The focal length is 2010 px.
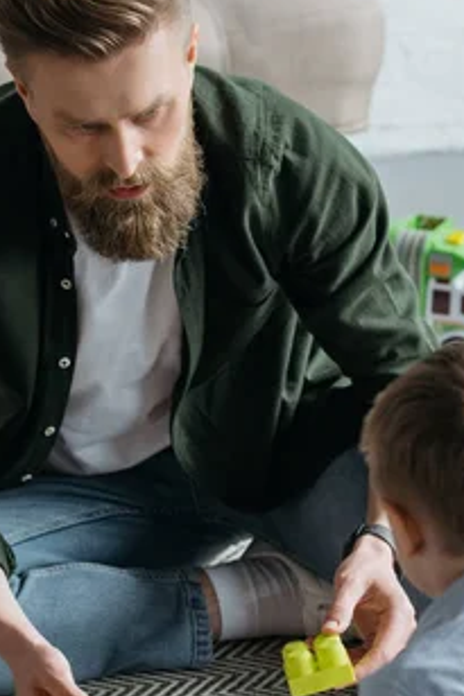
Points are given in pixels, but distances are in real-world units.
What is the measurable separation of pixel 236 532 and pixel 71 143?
21.0 inches

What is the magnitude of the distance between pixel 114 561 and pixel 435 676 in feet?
2.72

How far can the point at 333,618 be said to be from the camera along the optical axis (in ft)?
5.33

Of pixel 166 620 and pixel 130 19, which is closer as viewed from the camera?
pixel 130 19

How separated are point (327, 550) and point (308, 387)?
17 cm

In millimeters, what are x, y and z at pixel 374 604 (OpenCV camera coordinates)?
(122, 221, 1719)

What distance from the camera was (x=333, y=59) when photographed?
9.02 ft

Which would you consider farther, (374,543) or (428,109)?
(428,109)

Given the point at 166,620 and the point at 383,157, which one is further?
the point at 383,157

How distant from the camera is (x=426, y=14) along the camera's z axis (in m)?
3.54

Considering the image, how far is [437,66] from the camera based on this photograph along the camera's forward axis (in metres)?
3.58

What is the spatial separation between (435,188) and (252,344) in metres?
1.59

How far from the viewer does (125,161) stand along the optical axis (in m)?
1.62

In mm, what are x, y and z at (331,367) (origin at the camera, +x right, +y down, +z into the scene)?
(99, 19, 1988)

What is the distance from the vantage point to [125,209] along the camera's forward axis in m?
1.68

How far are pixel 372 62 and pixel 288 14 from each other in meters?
0.14

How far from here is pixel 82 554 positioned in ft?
6.33

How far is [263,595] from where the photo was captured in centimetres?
194

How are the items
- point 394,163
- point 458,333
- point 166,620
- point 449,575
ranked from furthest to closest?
1. point 394,163
2. point 458,333
3. point 166,620
4. point 449,575

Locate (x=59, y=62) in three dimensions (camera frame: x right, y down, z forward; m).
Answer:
(-0.14, -0.23, 1.59)

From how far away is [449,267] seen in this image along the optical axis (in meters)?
2.68

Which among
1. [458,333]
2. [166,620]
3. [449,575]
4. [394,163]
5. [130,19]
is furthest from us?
[394,163]

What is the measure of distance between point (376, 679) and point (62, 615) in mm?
703
